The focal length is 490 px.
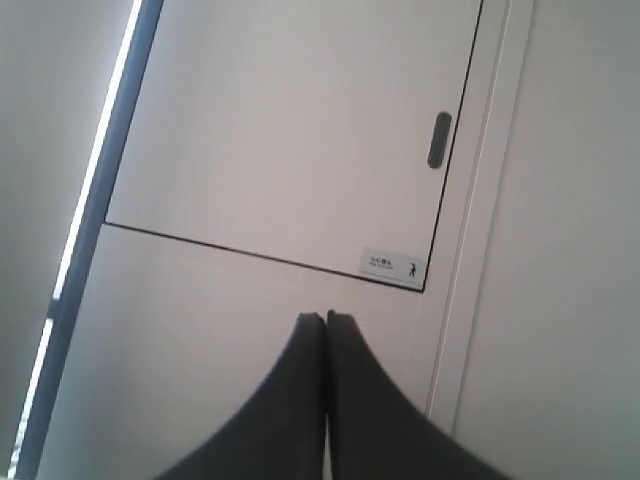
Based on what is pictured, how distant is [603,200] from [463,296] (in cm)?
23.4

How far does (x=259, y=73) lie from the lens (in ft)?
2.439

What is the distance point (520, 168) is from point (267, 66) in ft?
1.306

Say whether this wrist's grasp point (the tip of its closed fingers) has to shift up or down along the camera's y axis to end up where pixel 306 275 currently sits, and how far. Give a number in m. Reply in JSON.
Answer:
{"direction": "down", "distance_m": 0.054}

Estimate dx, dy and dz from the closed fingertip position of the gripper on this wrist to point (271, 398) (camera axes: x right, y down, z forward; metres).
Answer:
(-0.009, -0.002, -0.037)

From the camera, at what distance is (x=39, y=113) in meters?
0.769

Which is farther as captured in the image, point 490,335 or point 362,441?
point 490,335

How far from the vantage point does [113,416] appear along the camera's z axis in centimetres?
74.6

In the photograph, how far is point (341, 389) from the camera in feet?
0.271

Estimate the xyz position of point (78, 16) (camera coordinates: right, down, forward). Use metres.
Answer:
(-0.369, -0.309, 0.766)

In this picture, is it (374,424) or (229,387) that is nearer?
(374,424)

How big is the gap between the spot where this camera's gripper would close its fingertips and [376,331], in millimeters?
614

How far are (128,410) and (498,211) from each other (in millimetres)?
618

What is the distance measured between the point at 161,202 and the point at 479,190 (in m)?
0.472

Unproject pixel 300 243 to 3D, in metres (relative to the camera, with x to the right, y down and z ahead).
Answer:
(-0.026, 0.039, 0.726)

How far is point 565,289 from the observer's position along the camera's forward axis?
685mm

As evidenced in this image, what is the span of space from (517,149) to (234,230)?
42.7cm

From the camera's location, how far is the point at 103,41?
76.5 centimetres

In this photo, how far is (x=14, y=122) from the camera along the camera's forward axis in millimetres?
770

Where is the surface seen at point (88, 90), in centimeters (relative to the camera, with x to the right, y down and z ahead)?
(-35.4, -19.6, 76.5)

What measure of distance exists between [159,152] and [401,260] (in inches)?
15.75

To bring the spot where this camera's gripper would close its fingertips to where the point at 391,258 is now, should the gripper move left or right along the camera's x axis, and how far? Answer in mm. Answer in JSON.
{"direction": "right", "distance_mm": 104}

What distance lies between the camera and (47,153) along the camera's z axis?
76.8 cm

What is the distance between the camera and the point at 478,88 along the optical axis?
2.344 ft

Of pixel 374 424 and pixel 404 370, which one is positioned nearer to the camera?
pixel 374 424
